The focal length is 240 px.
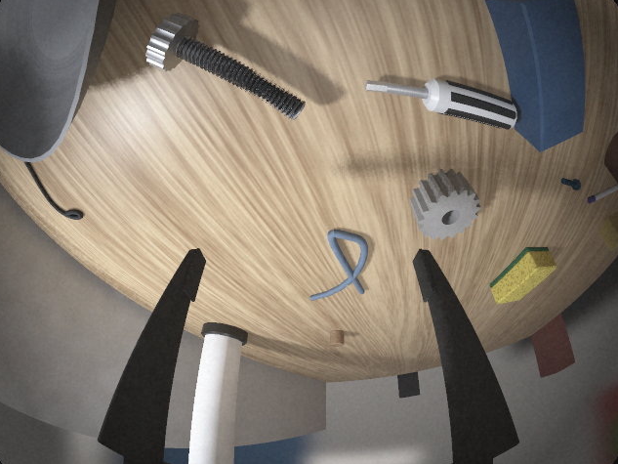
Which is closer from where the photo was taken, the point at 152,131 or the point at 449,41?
the point at 449,41

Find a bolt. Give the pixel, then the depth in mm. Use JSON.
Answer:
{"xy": [199, 54], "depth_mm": 77}

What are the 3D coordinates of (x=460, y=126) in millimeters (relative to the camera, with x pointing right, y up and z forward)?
(94, 65, 117)

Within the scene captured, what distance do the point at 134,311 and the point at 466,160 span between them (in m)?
0.536

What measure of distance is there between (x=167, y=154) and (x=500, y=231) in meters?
0.299

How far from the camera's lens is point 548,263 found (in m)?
0.190

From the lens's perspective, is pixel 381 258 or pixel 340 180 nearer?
pixel 340 180

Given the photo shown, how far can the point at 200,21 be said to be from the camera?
7.7 cm

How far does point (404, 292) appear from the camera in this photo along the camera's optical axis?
277 millimetres

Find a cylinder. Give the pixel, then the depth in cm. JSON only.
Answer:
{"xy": [337, 338], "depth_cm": 37.2}

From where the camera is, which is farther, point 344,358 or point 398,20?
point 344,358

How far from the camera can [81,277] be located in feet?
0.878

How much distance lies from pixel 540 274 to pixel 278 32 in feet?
1.178

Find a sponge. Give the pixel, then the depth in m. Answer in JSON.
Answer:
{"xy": [522, 274], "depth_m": 0.209}

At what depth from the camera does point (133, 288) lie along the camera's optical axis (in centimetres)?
30.5

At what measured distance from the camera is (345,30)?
8.4 cm

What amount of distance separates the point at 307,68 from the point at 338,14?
0.109 feet

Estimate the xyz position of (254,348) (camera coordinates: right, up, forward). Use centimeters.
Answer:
(-12.9, -27.6, 51.1)

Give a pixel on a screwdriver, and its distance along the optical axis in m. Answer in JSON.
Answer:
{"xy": [455, 101], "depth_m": 0.090}

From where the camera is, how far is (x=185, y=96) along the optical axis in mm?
108

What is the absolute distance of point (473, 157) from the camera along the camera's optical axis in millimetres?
132

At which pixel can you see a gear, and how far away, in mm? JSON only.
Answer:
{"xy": [442, 200], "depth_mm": 134}
